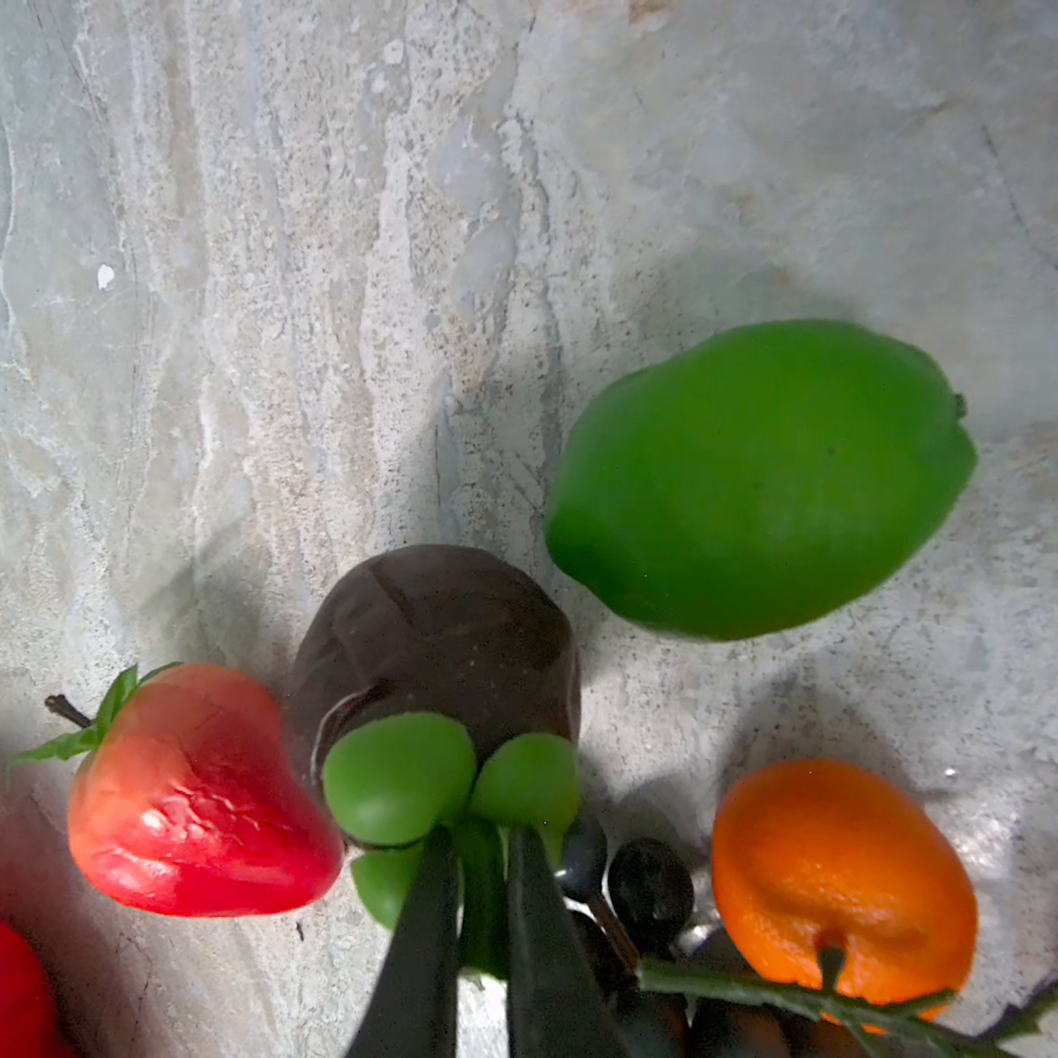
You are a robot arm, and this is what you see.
A gripper closing on the dark fruit at pixel <647, 872> needs an opening of about 0.018 m.
